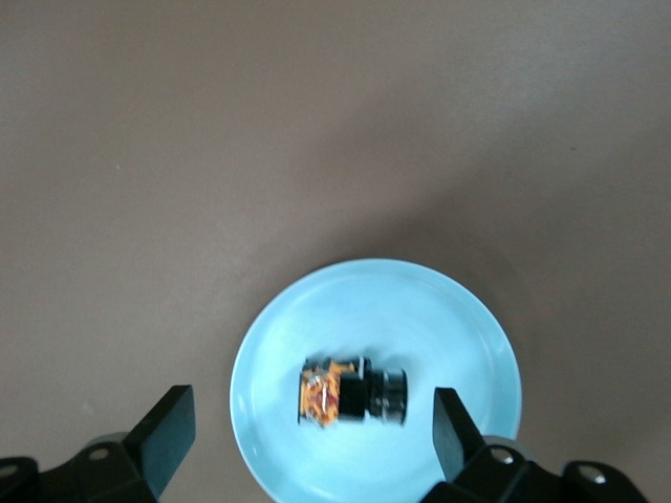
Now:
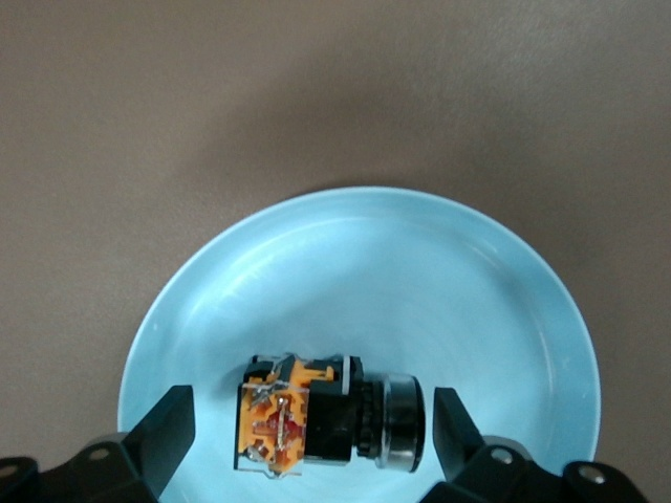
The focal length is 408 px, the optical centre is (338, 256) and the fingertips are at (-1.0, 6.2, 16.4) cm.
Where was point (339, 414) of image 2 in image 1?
[358, 390]
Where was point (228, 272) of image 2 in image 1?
[291, 308]
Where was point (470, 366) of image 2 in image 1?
[438, 358]
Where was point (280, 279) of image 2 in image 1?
[321, 311]
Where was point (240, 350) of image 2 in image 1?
[297, 354]
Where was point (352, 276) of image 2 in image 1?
[365, 308]
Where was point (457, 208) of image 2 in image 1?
[424, 268]
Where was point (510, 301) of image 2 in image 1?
[461, 319]
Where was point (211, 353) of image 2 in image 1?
[280, 357]
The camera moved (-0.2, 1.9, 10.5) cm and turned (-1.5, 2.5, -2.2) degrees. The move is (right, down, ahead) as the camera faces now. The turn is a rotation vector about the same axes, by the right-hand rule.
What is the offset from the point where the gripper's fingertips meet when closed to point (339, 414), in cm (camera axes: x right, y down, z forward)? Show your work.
Same point in image 1: (358, 390)
Lens distortion: small
Without the rotation = (358, 390) rotated by (1.5, -2.5, 2.2) degrees = (335, 378)
Parallax in y = 378 - 414 = -36 px
Pixels from centre = 378 - 256 = 122 px
Depth = (focal length * move down - pixels from centre * move ahead) / parallax = (408 * 1.9 - 122 * 10.5) / (-36) = (775.2 - 1281) / (-36) = -505.8 / (-36) = 14.1 cm
Right of the camera = (x - centre x) * depth / focal length = (339 - 338) * 14.1 / 408 = 0.0 cm
Down from the camera = (y - centre y) * depth / focal length = (414 - 256) * 14.1 / 408 = 5.5 cm
Offset = (right, down, depth) - fingertips = (0.0, 5.5, 14.1) - (-1.0, 6.2, 16.4) = (1.0, -0.7, -2.3) cm
If I closed now, would that point be between the fingertips? yes
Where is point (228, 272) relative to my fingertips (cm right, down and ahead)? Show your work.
Same point in image 1: (291, 308)
Lens distortion: small
Without the rotation = (291, 308) rotated by (1.5, -2.5, 2.2) degrees = (271, 295)
Parallax in x = 271 - 228 = 43 px
Pixels from centre = 271 - 338 = -67 px
Depth = (focal length * move right - pixels from centre * move ahead) / parallax = (408 * (-0.2) - (-67) * 10.5) / 43 = (-81.6 - (-703.5)) / 43 = 621.9 / 43 = 14.5 cm
Right of the camera = (x - centre x) * depth / focal length = (228 - 338) * 14.5 / 408 = -3.9 cm
Down from the camera = (y - centre y) * depth / focal length = (272 - 256) * 14.5 / 408 = 0.6 cm
Offset = (right, down, depth) - fingertips = (-3.9, 0.6, 14.5) - (-1.0, 6.2, 16.4) = (-2.9, -5.6, -1.9) cm
If I closed now, would that point be between the fingertips? no
